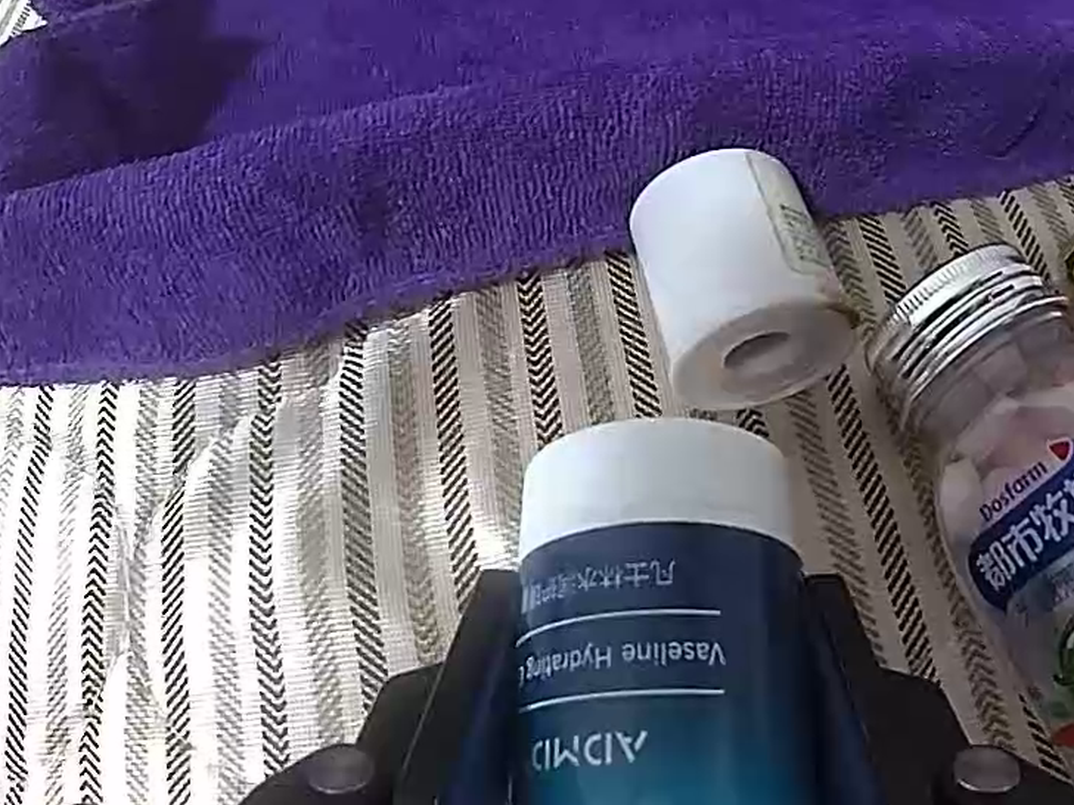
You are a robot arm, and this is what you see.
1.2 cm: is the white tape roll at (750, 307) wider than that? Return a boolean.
True
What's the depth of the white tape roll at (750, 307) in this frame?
About 4.9 in
